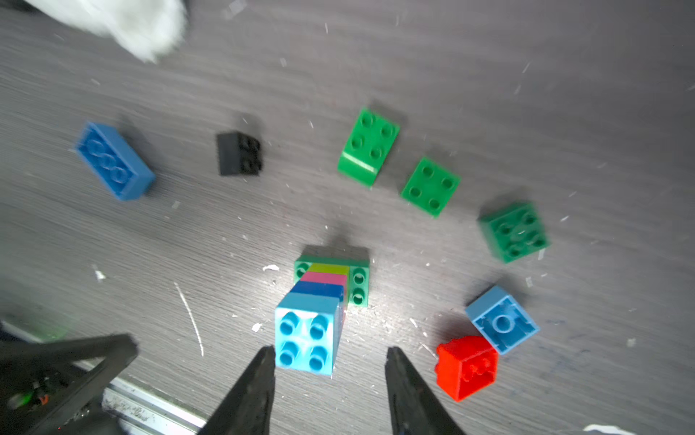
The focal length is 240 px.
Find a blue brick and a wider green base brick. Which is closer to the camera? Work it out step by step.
Blue brick: at (102, 148), depth ≈ 22.7 cm
Wider green base brick: at (512, 227), depth ≈ 17.2 cm
Comparison: 17.2 < 22.7
Answer: wider green base brick
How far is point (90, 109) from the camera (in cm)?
25.2
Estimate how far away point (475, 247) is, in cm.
19.8
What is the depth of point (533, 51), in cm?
17.6
